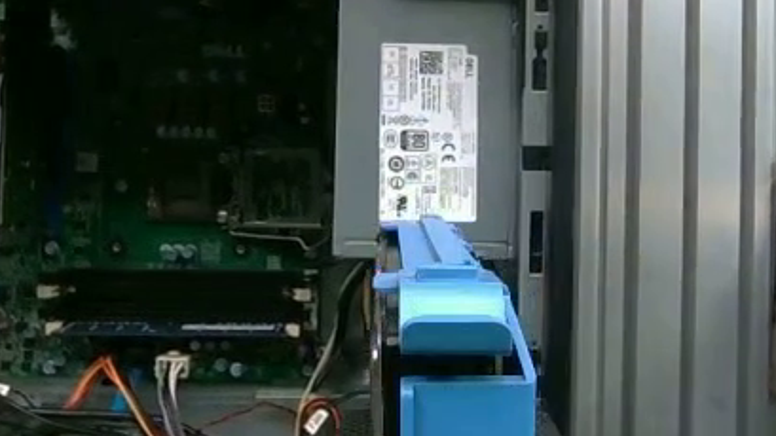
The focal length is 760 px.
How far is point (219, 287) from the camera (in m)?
0.454
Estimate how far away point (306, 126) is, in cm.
45.8
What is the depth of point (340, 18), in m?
0.327
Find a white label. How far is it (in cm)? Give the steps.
Location: (427, 80)
Edges: (380, 132), (477, 132)
Apparent size = 477 − 380 = 97 px
True size ≈ 4.2 cm
Depth = focal length × true size ÷ apparent size = 760 × 4.2 ÷ 97 = 32.9 cm
